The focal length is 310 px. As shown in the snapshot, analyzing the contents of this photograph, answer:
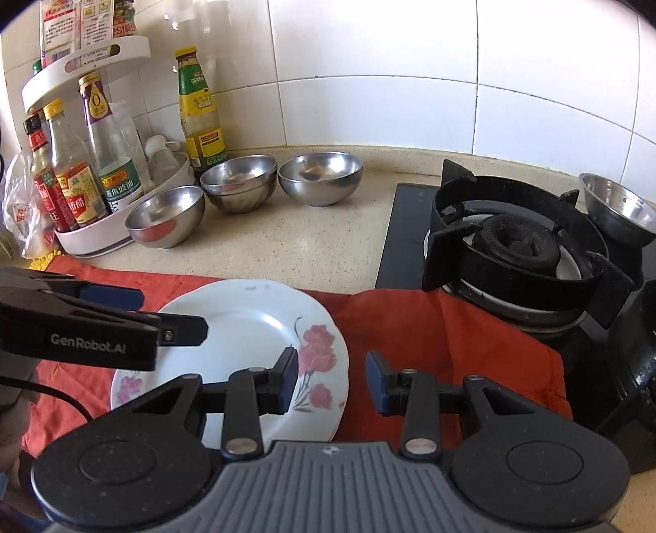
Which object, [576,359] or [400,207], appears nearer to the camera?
[576,359]

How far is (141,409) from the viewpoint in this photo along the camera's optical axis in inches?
2.59

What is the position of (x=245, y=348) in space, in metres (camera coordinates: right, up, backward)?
(-0.057, -0.042, -0.198)

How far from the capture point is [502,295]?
0.22m

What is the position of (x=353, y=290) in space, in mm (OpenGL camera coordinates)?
(21, -5, -283)

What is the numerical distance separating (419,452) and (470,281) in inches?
8.05

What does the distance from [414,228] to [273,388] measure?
28.8 centimetres

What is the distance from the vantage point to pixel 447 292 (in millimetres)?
237

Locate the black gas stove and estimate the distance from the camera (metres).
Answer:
(511, 246), 0.271 metres

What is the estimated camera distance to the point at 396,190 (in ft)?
1.37

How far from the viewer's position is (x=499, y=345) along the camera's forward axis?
18.8 cm

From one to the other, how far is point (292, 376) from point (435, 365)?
4.77 inches

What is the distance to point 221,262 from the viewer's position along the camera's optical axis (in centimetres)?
33.3

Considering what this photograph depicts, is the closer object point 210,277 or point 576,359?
point 576,359

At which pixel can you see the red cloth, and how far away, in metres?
[431, 327], 0.223 metres

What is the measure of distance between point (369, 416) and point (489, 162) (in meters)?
0.44

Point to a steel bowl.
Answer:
[619,213]

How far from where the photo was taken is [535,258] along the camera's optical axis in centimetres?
24.5

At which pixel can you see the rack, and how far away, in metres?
[109, 229], 0.358 metres

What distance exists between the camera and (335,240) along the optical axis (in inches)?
13.56

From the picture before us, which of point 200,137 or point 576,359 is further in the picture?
point 200,137
